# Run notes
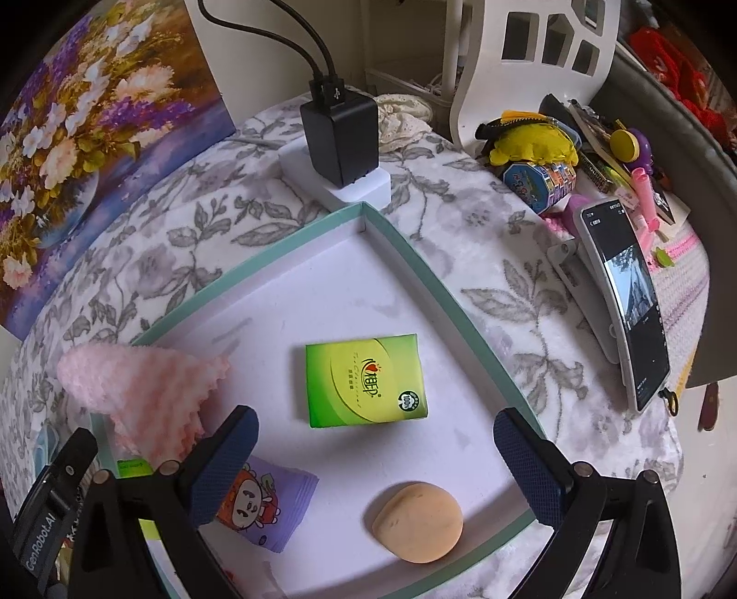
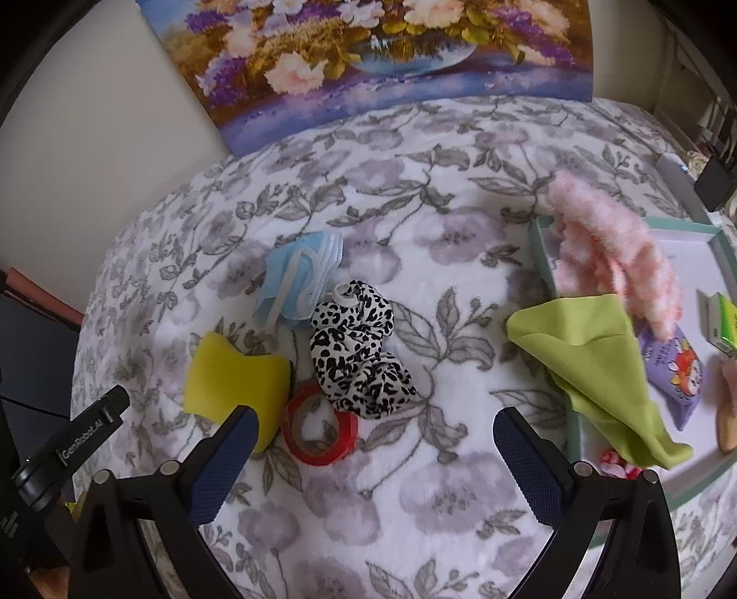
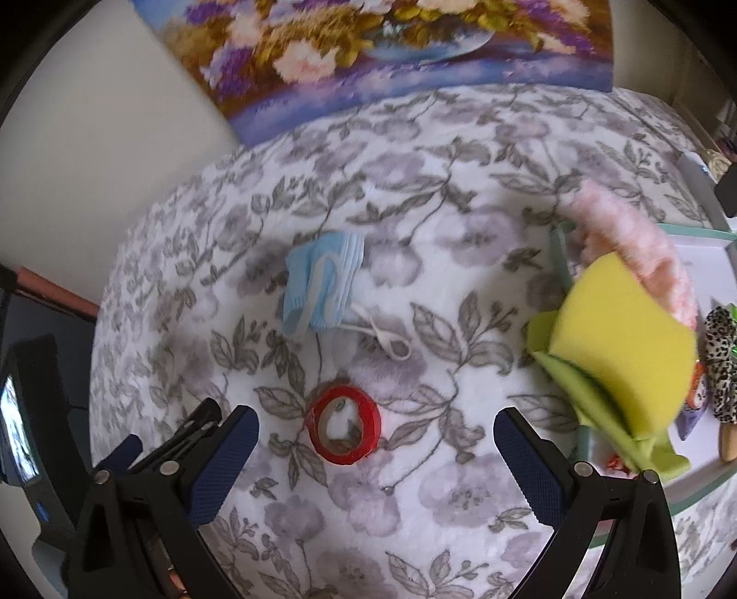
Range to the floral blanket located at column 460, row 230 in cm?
Roughly 21.7 cm from the viewpoint.
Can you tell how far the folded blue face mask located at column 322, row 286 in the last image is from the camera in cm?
I'd estimate 19.7 cm.
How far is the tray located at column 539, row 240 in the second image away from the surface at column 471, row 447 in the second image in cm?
Somewhere around 14.9 cm.
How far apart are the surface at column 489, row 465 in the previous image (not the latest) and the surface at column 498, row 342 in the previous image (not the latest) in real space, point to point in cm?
That's roughly 8.5 cm.
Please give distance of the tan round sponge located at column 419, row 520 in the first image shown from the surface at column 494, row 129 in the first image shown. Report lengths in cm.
Somewhere around 33.0 cm.
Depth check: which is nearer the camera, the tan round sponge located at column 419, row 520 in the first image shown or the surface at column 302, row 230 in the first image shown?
The tan round sponge located at column 419, row 520 in the first image shown.
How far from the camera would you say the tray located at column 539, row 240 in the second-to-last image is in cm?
It's roughly 16.8 cm from the lens.
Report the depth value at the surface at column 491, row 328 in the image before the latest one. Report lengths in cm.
Roughly 18.7 cm.
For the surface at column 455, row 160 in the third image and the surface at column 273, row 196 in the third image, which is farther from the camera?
I'd go with the surface at column 273, row 196 in the third image.
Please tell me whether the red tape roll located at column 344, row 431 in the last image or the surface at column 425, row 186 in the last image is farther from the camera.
The surface at column 425, row 186 in the last image is the farther one.
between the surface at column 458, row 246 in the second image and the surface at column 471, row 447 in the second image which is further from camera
The surface at column 458, row 246 in the second image is the more distant one.
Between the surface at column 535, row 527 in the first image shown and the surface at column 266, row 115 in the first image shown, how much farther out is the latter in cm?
The surface at column 266, row 115 in the first image shown is farther by 17.6 cm.
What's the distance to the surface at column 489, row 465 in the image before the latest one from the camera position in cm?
That's 15.8 cm.
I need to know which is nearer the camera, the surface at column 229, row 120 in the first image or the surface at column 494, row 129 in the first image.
It's the surface at column 494, row 129 in the first image.
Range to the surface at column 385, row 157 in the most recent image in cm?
26.4 cm, roughly.
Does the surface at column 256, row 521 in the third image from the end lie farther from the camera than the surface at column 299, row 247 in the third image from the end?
no
